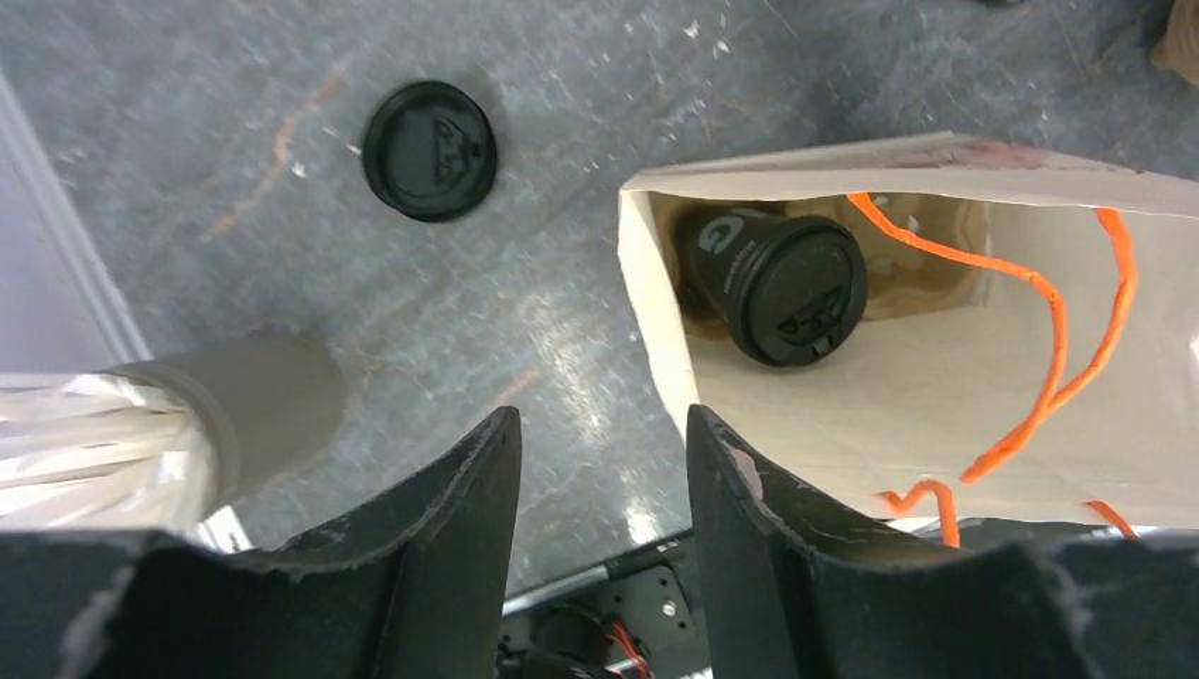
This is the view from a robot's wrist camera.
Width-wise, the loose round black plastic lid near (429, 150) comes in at 95 mm.
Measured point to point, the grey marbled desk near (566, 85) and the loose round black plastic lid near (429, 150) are 112 mm apart.
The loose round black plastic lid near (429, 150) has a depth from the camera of 427 mm.
